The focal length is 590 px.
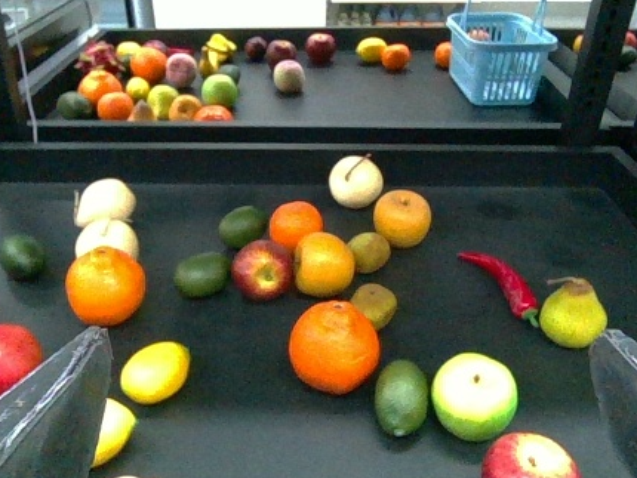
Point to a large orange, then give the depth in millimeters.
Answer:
[332,347], 621 millimeters

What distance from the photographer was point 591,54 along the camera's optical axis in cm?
101.7

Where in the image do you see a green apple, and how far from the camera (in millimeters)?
(474, 397), 591 millimeters

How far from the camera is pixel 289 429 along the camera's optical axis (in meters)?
0.61

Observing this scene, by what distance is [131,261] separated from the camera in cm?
73.9

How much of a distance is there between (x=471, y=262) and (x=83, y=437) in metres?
0.81

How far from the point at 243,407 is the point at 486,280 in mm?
387

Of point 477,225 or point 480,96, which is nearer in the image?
point 477,225

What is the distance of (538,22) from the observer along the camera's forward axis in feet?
5.05

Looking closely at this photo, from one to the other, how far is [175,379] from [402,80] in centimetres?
118.7

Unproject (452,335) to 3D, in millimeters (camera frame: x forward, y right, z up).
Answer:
(733, 164, -118)

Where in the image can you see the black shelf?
(268, 162)

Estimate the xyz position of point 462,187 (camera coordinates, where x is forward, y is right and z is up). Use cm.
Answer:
(105.4, 25.5, 9.2)

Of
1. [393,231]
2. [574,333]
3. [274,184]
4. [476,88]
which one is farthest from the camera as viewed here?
[476,88]

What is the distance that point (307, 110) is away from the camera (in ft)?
4.64

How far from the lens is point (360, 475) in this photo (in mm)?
571

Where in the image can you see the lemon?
[154, 372]

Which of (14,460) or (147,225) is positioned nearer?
(14,460)

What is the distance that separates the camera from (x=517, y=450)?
52.4cm

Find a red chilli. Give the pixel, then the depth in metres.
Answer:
(504, 283), 0.796 metres

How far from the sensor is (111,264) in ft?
2.34

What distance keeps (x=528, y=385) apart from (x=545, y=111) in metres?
0.92
